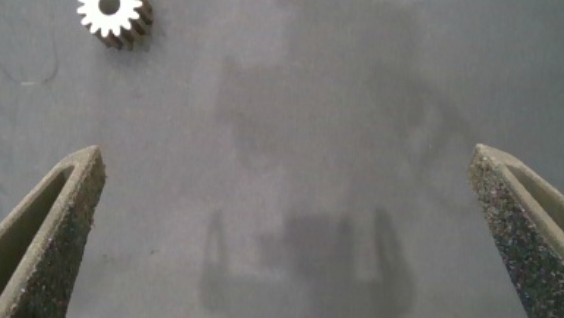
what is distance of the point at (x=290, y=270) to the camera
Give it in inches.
11.9 inches

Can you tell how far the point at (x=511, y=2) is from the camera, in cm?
31.5 centimeters

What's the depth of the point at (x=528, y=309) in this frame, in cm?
10.3 centimeters

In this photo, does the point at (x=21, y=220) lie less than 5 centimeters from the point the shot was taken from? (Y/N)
N

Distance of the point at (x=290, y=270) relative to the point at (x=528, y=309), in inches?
8.2 inches

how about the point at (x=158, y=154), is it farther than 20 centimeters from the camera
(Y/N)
Y

